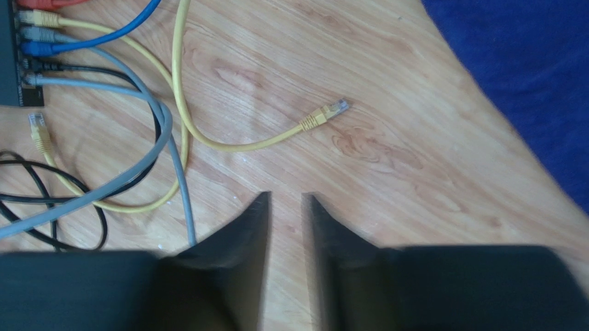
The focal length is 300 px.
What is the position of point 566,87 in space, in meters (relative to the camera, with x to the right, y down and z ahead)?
(0.208, -0.058, 0.222)

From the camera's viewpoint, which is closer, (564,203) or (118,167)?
(564,203)

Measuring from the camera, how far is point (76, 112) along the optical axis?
1.018ft

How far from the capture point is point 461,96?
24.3 cm

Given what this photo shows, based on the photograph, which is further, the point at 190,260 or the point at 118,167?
the point at 118,167

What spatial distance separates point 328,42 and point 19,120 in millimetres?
345

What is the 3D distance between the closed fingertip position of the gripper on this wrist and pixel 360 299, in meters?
0.10

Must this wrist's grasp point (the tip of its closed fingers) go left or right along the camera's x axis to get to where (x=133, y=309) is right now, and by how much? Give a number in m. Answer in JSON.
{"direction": "left", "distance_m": 0.016}

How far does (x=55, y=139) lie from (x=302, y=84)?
0.907 ft

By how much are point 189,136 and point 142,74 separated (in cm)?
7.6

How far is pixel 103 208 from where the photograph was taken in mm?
326

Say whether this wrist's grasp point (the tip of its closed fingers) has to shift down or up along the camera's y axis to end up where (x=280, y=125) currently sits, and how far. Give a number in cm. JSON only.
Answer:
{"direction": "up", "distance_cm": 5.3}

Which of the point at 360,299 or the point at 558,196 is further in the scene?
the point at 558,196

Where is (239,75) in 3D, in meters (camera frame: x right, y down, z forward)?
(-0.046, -0.082, 0.272)

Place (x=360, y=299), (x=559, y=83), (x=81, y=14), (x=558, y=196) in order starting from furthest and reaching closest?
(x=81, y=14)
(x=558, y=196)
(x=559, y=83)
(x=360, y=299)

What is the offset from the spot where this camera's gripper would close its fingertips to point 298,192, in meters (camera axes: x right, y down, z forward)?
(0.009, 0.010, 0.134)

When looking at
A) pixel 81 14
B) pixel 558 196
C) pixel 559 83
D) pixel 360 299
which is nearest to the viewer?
pixel 360 299

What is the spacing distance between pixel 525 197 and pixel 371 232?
0.431 feet

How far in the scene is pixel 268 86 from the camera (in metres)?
0.27

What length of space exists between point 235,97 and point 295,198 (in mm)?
111

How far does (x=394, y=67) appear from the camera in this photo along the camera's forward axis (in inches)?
9.76

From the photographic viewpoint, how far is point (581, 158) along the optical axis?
0.23 meters

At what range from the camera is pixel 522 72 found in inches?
8.77

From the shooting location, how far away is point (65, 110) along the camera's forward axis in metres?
0.31

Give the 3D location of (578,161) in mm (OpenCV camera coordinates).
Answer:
(225, -3, 230)

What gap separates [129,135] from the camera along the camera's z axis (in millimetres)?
304

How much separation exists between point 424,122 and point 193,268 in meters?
0.25
